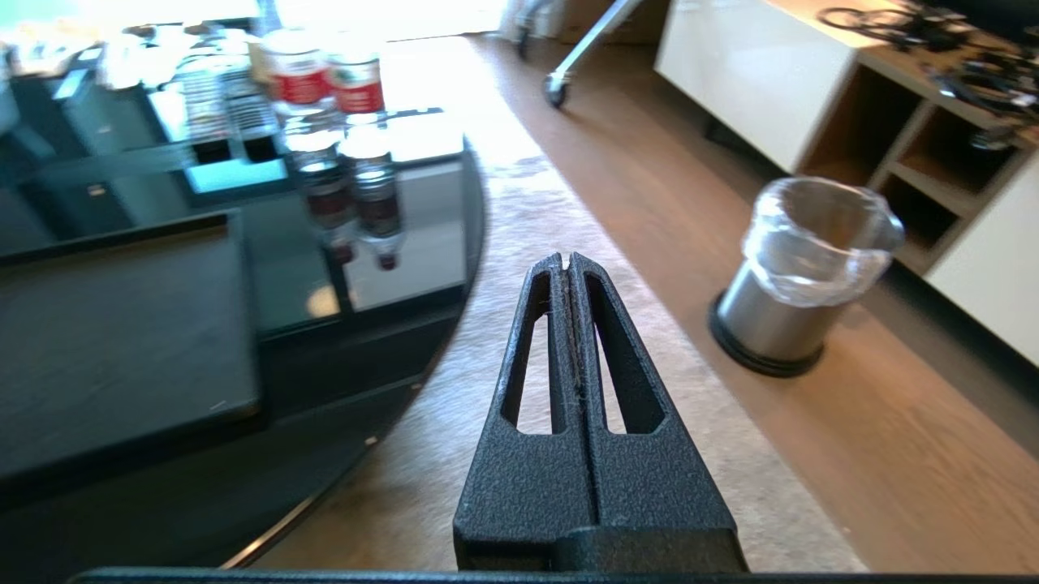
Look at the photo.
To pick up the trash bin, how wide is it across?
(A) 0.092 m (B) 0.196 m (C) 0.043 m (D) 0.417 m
(B) 0.196 m
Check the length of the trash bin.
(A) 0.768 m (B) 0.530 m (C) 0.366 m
(C) 0.366 m
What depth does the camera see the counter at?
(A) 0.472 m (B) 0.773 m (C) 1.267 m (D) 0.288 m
(A) 0.472 m
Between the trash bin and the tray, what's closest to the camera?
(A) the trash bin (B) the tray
(B) the tray
